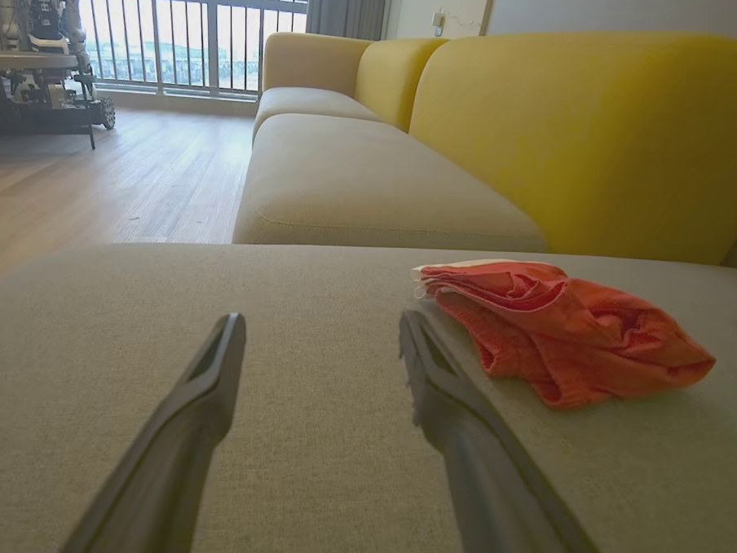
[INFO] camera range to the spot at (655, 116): 64.2 cm.
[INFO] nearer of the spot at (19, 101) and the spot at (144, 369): The spot at (144, 369).
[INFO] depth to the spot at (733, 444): 29.2 cm.
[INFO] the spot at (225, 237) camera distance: 125.5 cm.
